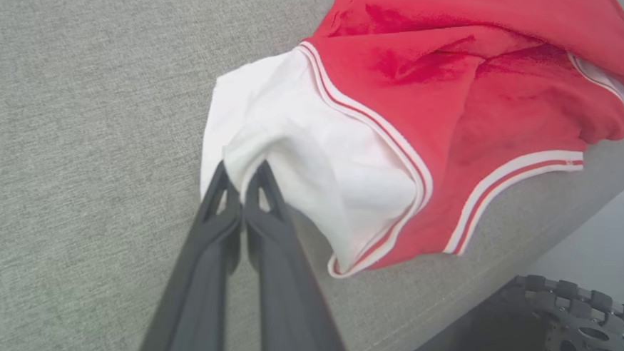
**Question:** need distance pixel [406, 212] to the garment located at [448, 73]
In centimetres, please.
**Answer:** 11.4 centimetres or so.

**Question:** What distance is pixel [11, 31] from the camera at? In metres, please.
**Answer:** 0.167 metres, roughly.

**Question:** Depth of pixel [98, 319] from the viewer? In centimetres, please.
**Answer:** That's 15.0 centimetres.

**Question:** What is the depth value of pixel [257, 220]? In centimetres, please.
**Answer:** 7.8 centimetres, roughly.

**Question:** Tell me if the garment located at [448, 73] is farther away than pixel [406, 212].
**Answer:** Yes.

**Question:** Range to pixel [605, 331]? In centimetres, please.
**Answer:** Close to 47.0 centimetres.

